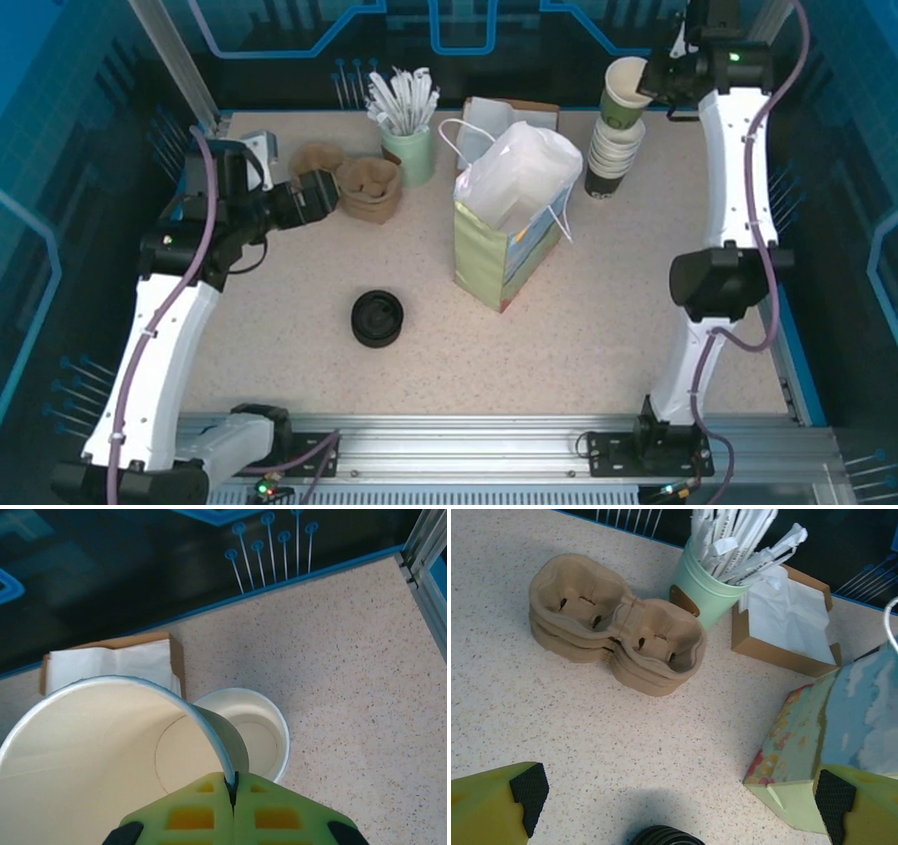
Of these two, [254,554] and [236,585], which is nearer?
[254,554]

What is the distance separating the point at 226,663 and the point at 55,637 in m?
0.29

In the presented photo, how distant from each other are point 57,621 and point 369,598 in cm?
47.3

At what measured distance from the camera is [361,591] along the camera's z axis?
0.43 meters

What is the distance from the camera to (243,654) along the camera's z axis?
0.45 meters

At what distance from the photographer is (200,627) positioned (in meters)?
0.48

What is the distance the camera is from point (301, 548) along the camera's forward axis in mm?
417

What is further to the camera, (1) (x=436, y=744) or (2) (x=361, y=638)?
(2) (x=361, y=638)

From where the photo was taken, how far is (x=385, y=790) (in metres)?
0.35

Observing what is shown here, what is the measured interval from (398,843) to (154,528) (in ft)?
1.51

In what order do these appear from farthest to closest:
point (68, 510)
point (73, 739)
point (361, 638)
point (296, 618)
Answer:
point (296, 618)
point (361, 638)
point (68, 510)
point (73, 739)

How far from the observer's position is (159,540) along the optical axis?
35.4 cm

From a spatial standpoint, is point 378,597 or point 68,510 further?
point 378,597

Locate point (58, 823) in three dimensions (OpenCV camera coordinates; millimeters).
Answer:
(-66, 58, 118)

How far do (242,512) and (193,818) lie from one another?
1.150ft

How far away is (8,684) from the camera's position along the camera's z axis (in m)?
0.53

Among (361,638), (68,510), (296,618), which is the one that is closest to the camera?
(68,510)

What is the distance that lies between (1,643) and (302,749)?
1.627 ft

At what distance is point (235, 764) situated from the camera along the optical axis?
9.8cm

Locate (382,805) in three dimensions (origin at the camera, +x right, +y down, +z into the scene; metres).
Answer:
(0.193, 0.156, 0.352)

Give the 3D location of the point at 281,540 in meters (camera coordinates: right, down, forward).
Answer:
(0.077, -0.182, 0.393)

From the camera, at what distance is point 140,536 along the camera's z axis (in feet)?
1.13

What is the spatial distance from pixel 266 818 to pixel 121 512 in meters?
0.34
